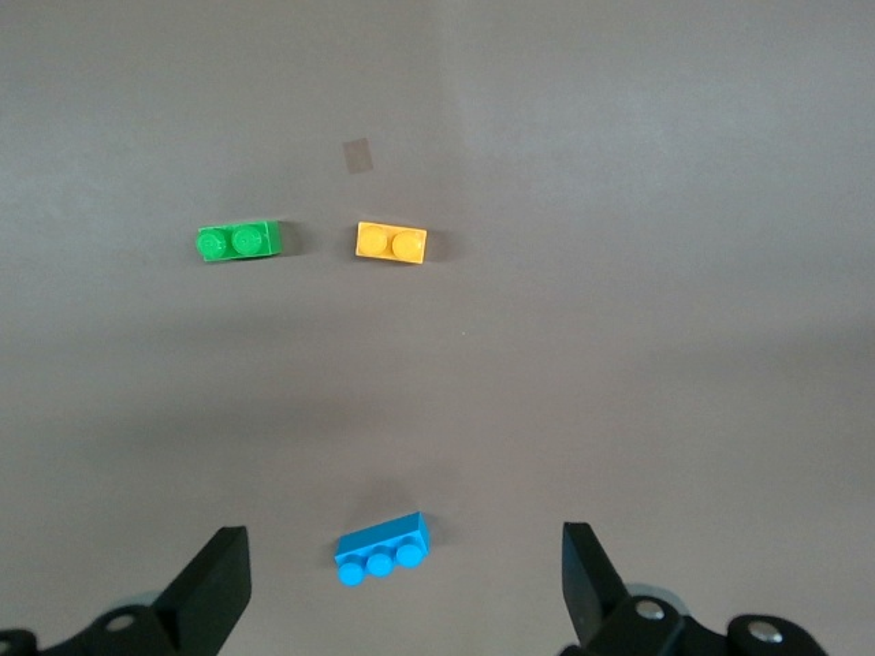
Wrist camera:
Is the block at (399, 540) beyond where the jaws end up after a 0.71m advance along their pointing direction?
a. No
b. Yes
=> a.
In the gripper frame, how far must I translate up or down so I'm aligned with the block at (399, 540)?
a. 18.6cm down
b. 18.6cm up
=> a.
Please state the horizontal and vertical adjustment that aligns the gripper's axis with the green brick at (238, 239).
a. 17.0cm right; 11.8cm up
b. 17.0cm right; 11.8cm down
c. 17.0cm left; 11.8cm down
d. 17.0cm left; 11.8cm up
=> d.
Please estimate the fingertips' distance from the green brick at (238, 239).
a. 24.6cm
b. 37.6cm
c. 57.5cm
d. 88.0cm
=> b.
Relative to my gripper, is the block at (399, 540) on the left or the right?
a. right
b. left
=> b.
